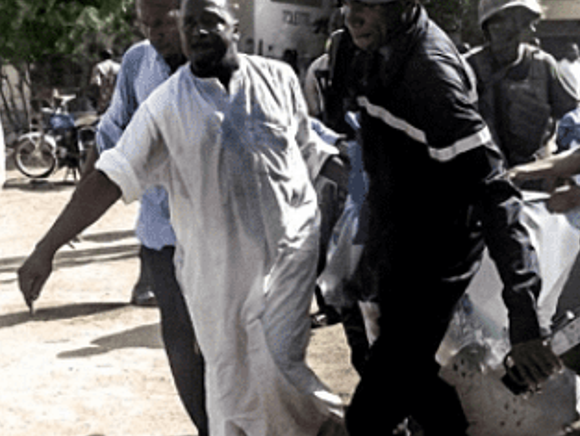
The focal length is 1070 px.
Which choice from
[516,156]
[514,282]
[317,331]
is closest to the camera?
[514,282]

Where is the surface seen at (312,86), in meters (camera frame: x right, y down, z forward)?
(0.12, -0.68, 5.49)

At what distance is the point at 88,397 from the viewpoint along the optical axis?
18.1ft

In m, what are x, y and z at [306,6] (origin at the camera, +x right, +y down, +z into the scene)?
(0.47, -5.90, 29.65)

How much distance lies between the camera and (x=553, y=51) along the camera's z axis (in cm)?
3374

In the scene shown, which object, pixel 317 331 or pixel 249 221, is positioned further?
pixel 317 331

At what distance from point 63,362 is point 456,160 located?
377 cm

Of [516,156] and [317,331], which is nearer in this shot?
[516,156]

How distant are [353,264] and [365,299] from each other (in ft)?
0.67

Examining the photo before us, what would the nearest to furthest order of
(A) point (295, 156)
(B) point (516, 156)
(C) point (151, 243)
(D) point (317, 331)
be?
(A) point (295, 156) < (C) point (151, 243) < (B) point (516, 156) < (D) point (317, 331)

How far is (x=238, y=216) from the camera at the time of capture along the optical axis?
347 cm

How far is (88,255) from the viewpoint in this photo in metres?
9.97

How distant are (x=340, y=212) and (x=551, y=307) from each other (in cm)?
94

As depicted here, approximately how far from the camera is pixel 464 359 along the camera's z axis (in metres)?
3.93

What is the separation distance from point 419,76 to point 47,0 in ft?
47.7

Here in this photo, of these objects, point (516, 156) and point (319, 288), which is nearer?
point (319, 288)

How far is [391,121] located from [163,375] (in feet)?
10.4

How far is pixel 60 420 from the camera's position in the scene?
5189 mm

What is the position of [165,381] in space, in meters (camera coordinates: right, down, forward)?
(-0.66, 0.87, 5.76)

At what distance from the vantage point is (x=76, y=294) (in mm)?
8262

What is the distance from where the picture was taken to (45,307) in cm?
780

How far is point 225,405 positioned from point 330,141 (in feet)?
3.64

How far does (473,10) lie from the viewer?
29400 mm
